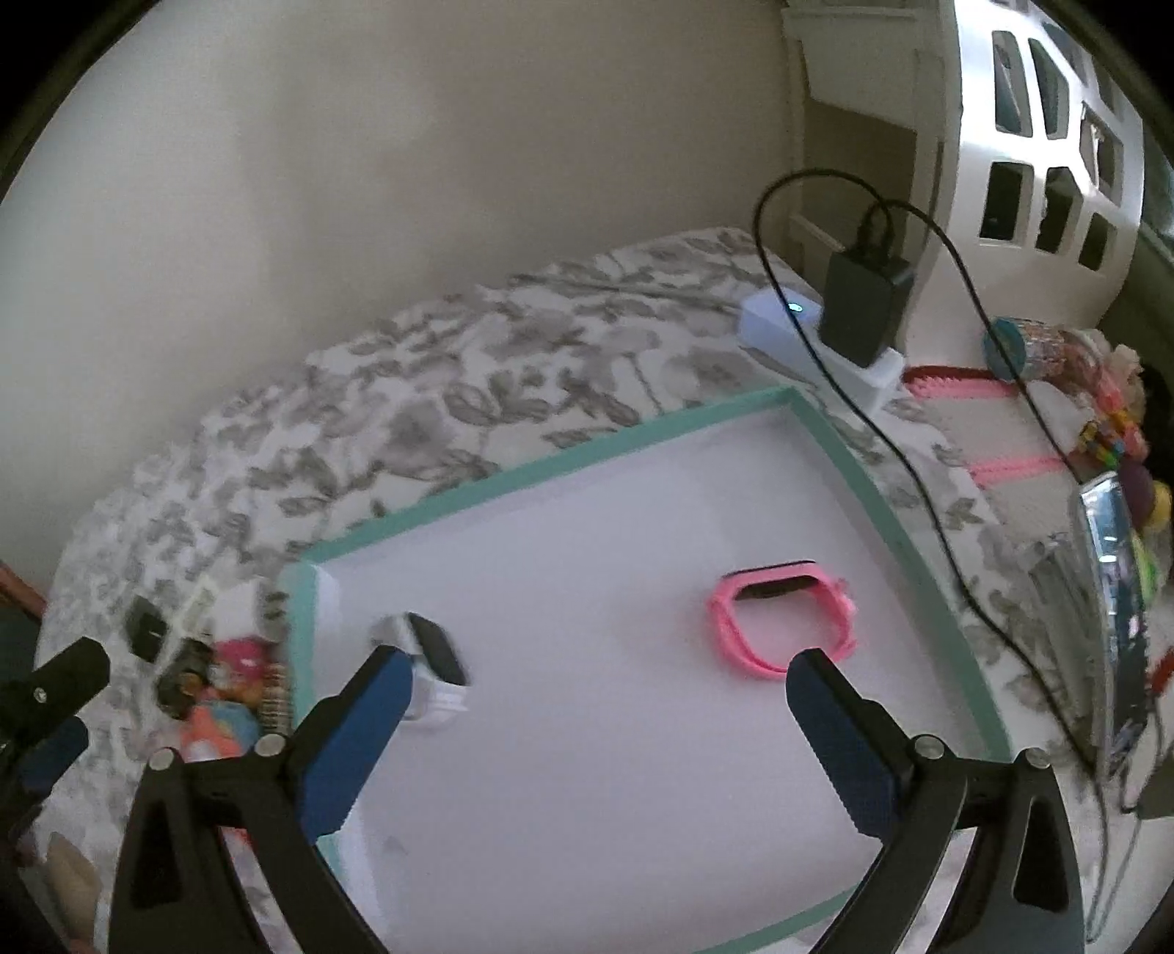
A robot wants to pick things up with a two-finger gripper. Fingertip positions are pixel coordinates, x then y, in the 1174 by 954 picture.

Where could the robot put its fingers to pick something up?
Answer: [[767, 557], [795, 702]]

